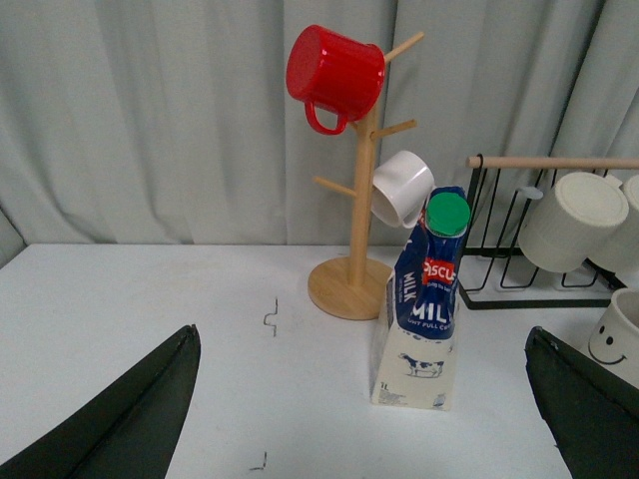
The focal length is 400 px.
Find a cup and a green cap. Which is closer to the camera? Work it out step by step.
Cup: at (335, 72), depth ≈ 33.6 cm
Green cap: at (446, 210), depth ≈ 27.5 cm
Comparison: 27.5 < 33.6
Answer: green cap
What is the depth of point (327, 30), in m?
0.339
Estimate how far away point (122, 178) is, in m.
0.528
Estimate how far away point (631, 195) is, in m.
0.421
